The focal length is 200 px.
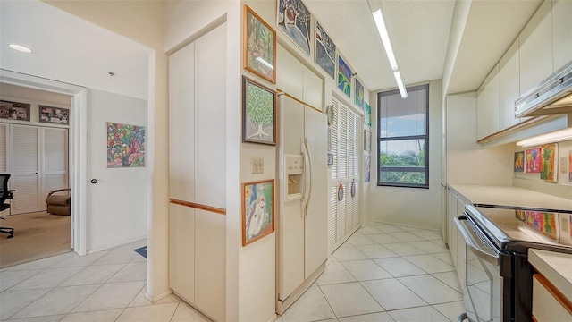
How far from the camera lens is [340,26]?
8.14 ft

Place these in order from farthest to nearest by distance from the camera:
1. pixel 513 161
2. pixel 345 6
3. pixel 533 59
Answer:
1. pixel 513 161
2. pixel 345 6
3. pixel 533 59

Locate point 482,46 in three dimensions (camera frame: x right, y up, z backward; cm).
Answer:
(172, 101, -179)

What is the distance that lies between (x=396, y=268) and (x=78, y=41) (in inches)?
163

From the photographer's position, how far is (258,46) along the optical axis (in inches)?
59.9

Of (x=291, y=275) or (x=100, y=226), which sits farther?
(x=100, y=226)

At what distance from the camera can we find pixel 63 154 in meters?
5.46

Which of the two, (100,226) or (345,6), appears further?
(100,226)

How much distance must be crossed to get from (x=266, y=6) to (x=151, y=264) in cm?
246

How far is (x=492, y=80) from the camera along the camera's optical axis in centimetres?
221

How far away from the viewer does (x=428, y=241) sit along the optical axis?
134 inches

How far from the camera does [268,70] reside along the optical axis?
1.60 meters

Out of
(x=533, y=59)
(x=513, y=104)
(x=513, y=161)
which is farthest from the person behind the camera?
(x=513, y=161)

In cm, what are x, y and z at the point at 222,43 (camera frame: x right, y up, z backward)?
(-48, 90, -157)

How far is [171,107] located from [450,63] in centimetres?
315

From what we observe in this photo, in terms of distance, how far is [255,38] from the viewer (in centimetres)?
149

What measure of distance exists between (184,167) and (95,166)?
2.26 meters

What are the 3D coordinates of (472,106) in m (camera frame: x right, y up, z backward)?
(2.64, 0.77, -2.89)

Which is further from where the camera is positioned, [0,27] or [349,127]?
[349,127]

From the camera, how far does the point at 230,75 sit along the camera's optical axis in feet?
4.75

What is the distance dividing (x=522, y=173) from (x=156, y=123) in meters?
4.01

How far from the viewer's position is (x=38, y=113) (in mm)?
4973

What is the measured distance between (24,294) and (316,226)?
294cm
